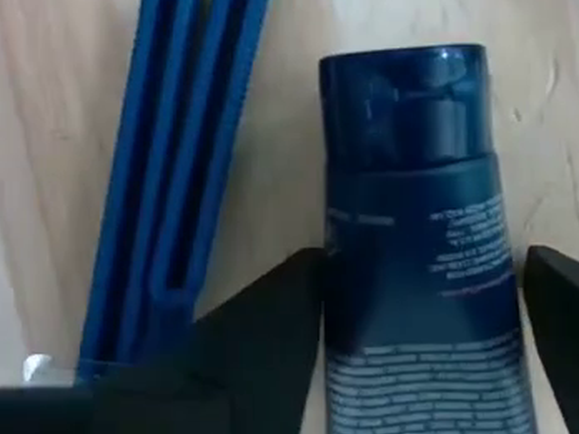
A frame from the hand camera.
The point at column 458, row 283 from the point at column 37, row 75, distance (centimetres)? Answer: 8.9 cm.
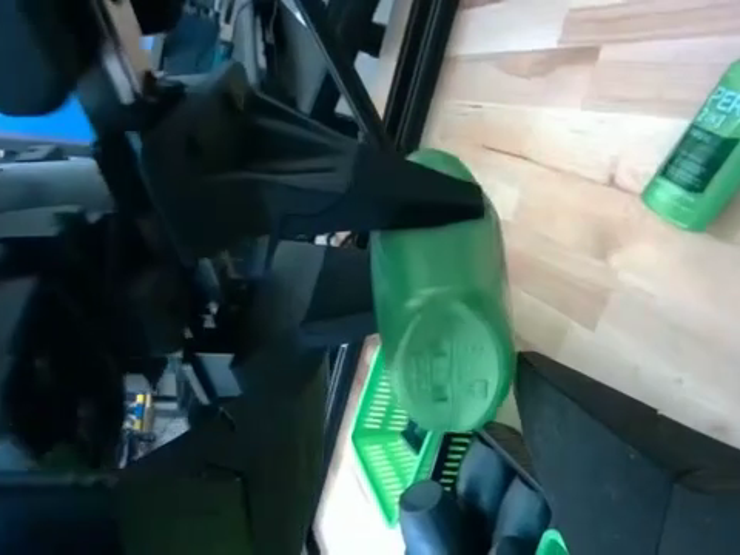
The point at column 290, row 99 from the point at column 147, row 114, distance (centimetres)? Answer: 71.4 cm.
